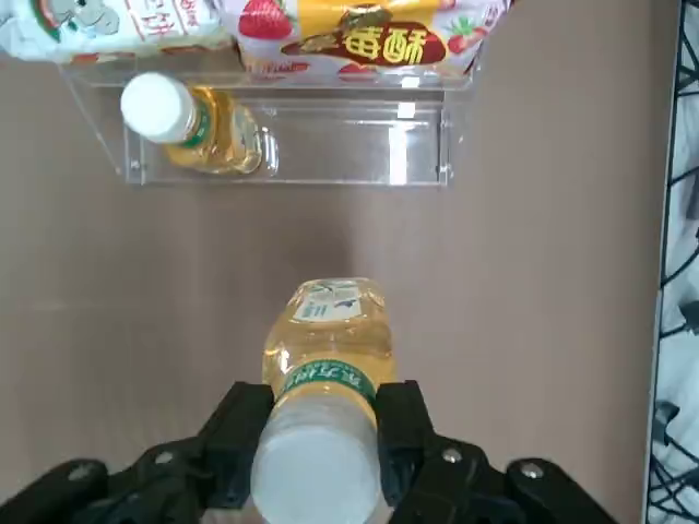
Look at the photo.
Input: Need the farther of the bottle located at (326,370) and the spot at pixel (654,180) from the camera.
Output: the spot at pixel (654,180)
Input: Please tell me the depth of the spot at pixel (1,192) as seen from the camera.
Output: 426mm
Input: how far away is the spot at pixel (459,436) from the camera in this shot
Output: 461mm
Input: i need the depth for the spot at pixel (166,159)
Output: 422mm
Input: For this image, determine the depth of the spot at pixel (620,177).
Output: 423mm
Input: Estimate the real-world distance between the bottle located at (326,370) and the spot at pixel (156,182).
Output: 366mm
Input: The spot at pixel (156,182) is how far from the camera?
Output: 425mm
